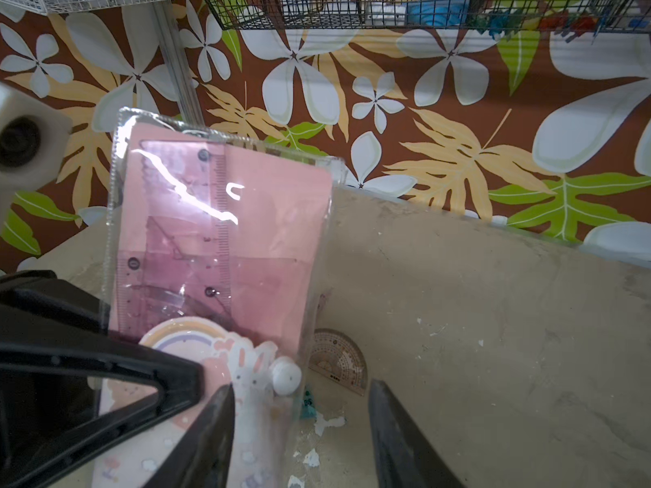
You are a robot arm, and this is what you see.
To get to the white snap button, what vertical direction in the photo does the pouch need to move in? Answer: down
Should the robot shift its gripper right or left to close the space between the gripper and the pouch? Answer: left
